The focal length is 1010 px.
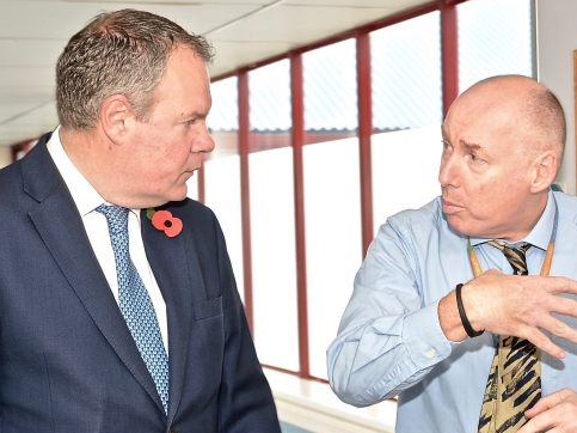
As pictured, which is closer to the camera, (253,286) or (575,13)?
(575,13)

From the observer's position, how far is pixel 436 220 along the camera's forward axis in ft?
7.02

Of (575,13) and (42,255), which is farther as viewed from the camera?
(575,13)

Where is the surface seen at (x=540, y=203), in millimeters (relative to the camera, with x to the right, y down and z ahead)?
(518, -26, 2074)

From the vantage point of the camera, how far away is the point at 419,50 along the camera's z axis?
19.1 ft

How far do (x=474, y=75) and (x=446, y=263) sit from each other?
11.4ft

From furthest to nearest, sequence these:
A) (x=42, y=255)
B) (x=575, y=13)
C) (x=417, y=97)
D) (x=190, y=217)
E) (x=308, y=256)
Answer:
(x=308, y=256) → (x=417, y=97) → (x=575, y=13) → (x=190, y=217) → (x=42, y=255)

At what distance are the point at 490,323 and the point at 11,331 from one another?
0.80 meters

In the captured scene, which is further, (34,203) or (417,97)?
(417,97)

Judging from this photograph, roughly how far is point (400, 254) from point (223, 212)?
681 cm

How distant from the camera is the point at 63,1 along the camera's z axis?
16.7 feet

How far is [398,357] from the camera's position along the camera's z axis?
1772 millimetres

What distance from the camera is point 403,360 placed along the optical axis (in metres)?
1.77

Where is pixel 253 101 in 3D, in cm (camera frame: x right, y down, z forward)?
(-27, -91, 797)

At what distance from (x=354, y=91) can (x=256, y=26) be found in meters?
0.80

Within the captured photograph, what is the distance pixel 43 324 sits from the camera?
65.3 inches

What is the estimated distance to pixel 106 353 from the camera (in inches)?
66.5

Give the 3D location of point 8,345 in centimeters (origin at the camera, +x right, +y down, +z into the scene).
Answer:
(-46, 21, 165)

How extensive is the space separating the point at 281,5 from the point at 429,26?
863 mm

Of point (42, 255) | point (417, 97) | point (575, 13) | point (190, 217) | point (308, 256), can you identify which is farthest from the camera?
point (308, 256)

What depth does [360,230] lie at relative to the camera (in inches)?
256

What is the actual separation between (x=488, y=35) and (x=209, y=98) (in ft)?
12.1

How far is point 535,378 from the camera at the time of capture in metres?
1.94
